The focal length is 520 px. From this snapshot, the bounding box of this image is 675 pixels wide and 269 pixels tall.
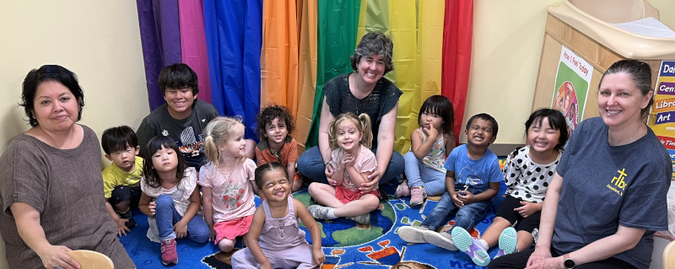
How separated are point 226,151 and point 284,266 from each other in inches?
24.0

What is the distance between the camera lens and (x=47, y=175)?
1.84 meters

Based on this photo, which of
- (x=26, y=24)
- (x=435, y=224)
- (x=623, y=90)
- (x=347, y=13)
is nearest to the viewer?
(x=623, y=90)

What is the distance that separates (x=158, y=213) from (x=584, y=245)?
5.93ft

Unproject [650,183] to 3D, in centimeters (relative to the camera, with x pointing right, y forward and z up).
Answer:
(105, 174, -16)

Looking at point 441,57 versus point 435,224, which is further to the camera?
point 441,57

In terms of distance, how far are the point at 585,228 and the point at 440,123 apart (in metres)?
1.17

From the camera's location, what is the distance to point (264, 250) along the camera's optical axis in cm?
225

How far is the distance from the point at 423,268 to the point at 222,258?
0.91m

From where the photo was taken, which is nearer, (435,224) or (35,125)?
(35,125)

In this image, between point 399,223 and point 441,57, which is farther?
point 441,57

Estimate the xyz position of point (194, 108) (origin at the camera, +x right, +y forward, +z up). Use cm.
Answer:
(-78, 282, 14)

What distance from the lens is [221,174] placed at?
8.04ft

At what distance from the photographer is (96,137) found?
209 centimetres

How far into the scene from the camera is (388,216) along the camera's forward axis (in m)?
2.73

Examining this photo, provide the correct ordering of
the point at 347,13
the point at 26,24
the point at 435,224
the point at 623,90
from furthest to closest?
1. the point at 347,13
2. the point at 435,224
3. the point at 26,24
4. the point at 623,90

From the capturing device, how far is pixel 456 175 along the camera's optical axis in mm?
2721

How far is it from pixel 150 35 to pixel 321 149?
129 centimetres

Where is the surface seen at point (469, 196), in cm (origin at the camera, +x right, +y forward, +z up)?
(67, 261, -31)

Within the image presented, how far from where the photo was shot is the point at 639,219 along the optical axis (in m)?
1.77

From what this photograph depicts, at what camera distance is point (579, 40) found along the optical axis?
2668 millimetres

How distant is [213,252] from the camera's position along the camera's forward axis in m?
2.43

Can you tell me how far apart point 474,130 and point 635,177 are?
910mm
